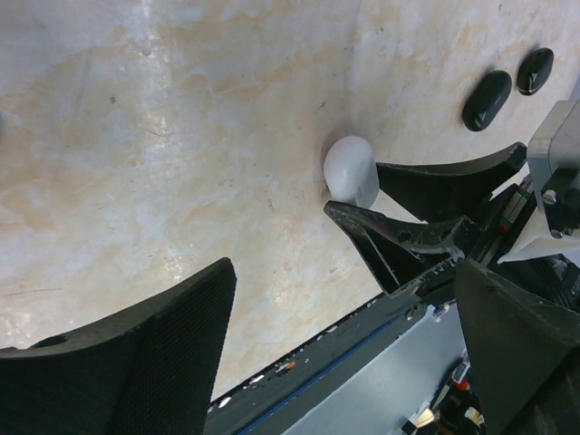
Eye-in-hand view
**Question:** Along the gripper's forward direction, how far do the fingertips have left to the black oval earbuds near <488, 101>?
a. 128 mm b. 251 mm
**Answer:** b.

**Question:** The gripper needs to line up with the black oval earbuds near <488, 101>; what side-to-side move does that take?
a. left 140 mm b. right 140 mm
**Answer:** b.

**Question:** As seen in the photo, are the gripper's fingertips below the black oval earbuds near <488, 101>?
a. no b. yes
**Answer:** b.

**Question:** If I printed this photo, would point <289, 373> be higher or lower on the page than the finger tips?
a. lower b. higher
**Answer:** a.

